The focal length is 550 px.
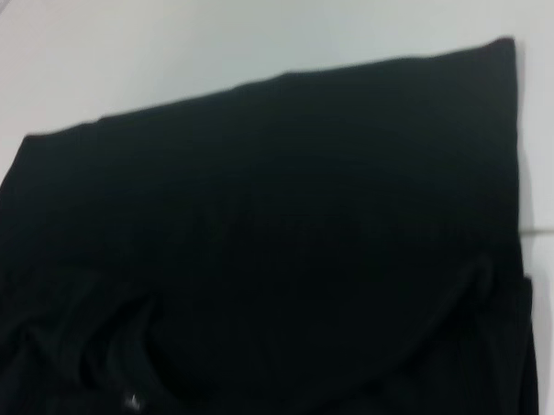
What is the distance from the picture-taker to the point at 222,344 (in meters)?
0.382

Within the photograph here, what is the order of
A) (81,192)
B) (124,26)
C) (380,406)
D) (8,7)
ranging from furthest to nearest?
1. (8,7)
2. (124,26)
3. (81,192)
4. (380,406)

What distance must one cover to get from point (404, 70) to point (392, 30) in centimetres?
6.7

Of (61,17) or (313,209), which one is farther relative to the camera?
(61,17)

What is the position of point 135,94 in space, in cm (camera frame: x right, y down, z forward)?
(-16.2, -12.9, 64.4)

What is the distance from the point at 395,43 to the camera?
0.503m

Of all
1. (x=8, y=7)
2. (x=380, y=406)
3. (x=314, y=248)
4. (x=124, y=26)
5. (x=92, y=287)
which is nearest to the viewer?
(x=380, y=406)

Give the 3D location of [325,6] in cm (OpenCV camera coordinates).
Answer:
(5.1, -21.2, 59.0)

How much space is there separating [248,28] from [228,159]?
206 millimetres

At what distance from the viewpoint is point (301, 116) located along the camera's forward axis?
488 millimetres

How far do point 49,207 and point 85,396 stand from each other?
0.754ft

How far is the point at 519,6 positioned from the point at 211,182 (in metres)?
0.300

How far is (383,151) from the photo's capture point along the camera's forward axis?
0.424 m

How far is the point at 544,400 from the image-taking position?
11.20 inches

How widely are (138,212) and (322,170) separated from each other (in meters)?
0.177

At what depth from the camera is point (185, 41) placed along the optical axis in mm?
670

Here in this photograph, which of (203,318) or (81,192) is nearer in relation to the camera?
(203,318)

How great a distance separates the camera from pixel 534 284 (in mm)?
323

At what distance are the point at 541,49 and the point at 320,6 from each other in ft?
0.805

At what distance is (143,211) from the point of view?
1.654ft

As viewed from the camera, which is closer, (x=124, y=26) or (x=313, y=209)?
(x=313, y=209)

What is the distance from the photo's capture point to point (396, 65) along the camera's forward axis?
0.478 meters

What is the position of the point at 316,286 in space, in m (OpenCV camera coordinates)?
(0.027, 0.054, 0.378)
